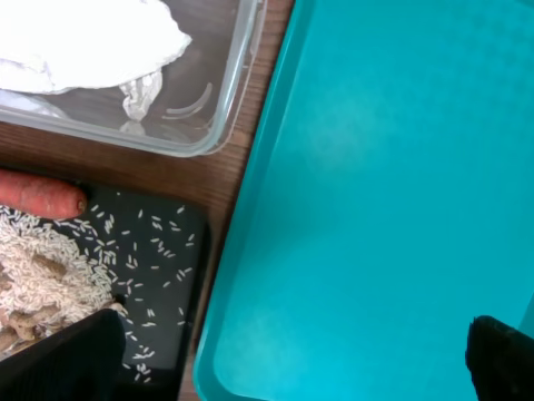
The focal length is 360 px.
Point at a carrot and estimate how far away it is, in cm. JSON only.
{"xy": [42, 196], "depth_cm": 24.4}
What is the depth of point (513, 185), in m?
0.312
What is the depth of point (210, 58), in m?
0.261
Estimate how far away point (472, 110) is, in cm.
29.5
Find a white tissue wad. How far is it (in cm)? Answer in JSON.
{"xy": [57, 46], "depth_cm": 21.9}
